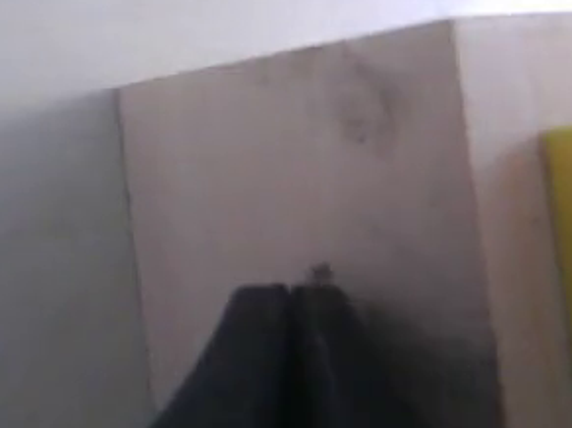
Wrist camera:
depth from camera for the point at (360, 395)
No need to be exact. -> 9 centimeters.
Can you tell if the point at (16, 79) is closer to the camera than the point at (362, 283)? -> No.
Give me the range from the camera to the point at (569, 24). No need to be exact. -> 11 centimeters.
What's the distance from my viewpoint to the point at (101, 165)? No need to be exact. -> 17 centimeters.
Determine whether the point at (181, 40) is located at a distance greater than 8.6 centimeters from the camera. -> Yes.
